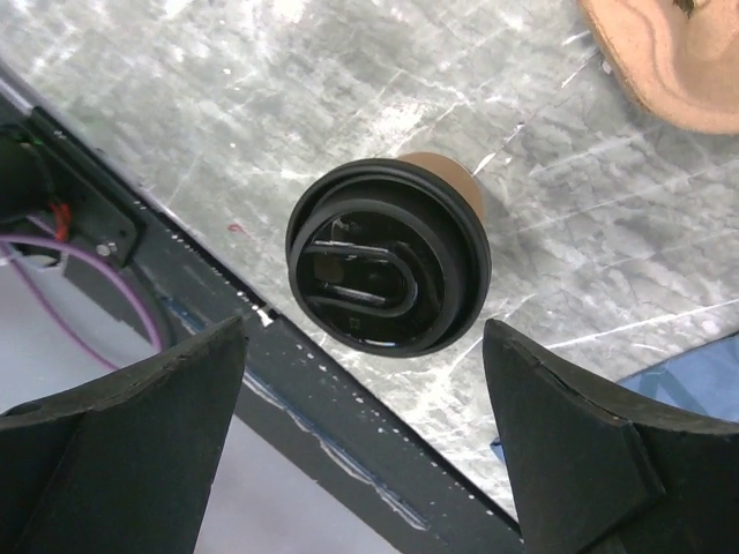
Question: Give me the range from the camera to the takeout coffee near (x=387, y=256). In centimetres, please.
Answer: I'd estimate 17 cm.

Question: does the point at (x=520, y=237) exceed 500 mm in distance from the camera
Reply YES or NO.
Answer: NO

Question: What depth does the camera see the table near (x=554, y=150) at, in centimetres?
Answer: 23 cm from the camera.

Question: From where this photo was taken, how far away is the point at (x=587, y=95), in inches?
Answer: About 9 in from the camera.

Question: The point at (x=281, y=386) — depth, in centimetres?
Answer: 38 cm from the camera.

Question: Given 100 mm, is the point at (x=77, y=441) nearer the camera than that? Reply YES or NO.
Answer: YES

